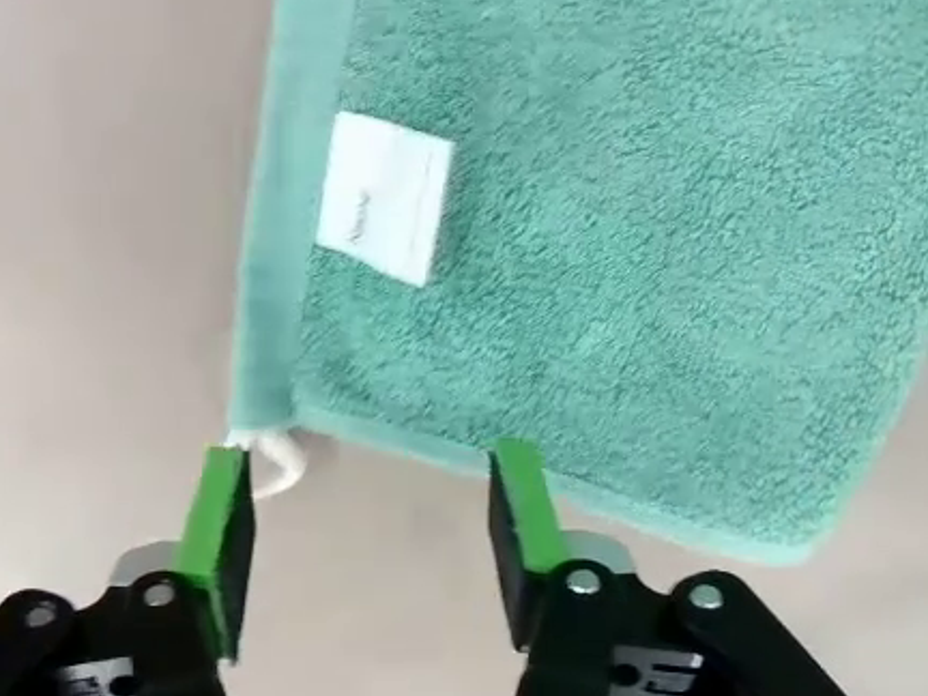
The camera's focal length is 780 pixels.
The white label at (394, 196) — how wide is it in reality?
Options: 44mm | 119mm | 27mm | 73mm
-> 27mm
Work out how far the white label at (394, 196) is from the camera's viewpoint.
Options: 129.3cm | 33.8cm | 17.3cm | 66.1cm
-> 17.3cm
